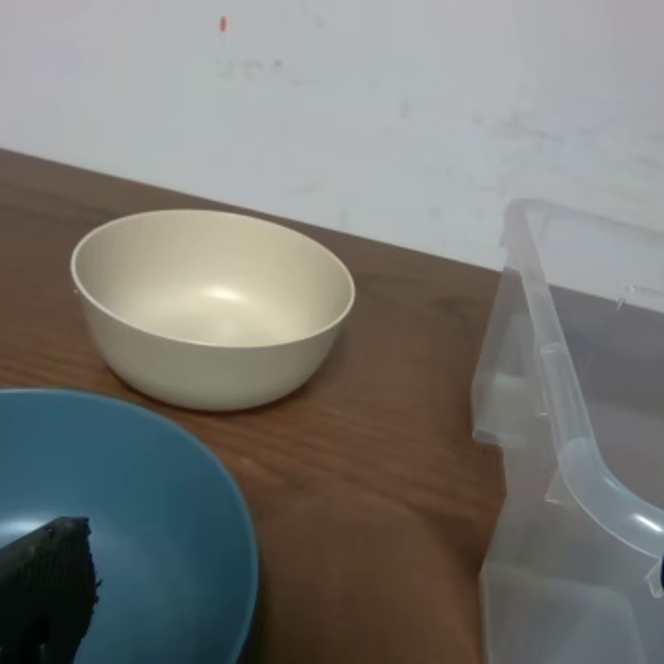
Input: Trimming one side off the image so that the cream bowl at (218, 296) stays in, which side goes, the left or right?
Output: right
Input: Suppose the left side of the image were blacked out. Would the part of the cream bowl at (218, 296) be hidden?
Output: yes
